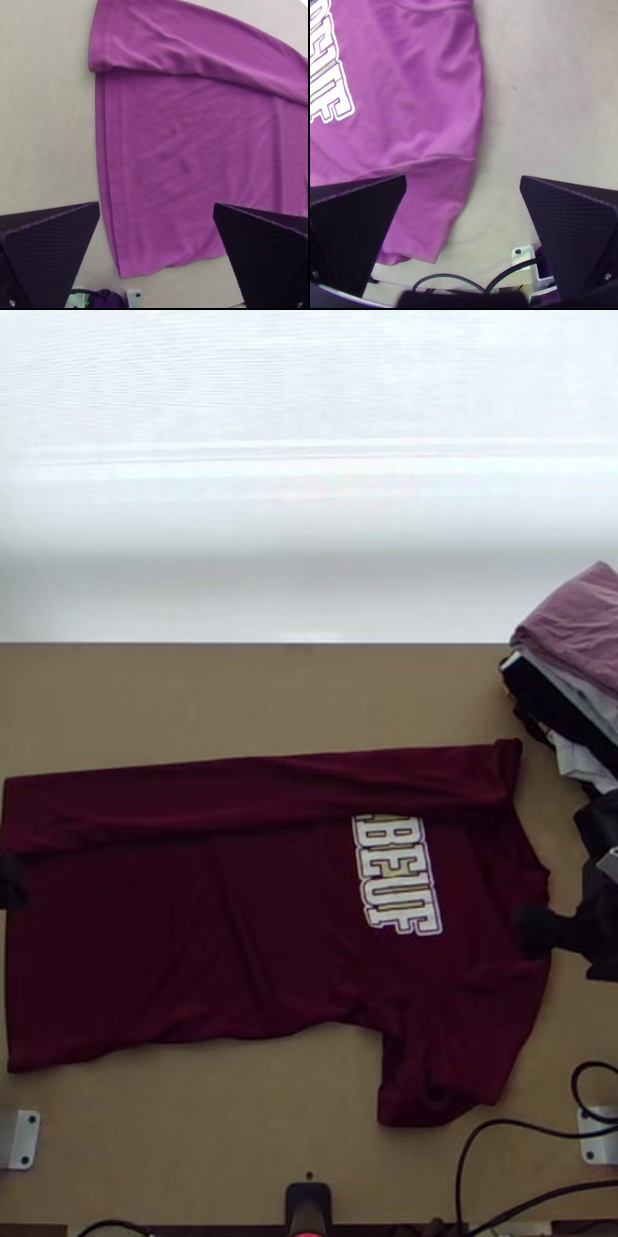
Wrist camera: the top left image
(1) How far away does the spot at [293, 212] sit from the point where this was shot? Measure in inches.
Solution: 12.3 in or so.
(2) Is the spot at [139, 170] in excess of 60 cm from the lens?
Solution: Nope.
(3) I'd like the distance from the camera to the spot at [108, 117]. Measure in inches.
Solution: Roughly 8.3 in.
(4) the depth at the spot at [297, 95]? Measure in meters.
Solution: I'd say 0.275 m.
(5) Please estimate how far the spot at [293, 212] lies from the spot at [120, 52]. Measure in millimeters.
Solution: That's roughly 409 mm.
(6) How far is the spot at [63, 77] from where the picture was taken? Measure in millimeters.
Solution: I'd say 194 mm.
